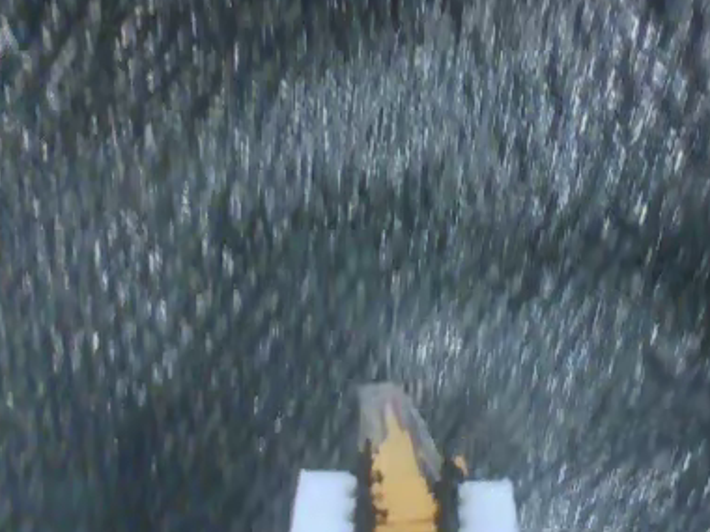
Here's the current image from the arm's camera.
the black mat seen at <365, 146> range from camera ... 0.406 m
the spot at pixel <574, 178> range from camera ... 0.402 m
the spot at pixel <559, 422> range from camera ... 0.394 m
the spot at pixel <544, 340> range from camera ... 0.398 m
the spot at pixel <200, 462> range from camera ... 0.397 m
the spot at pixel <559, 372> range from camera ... 0.396 m
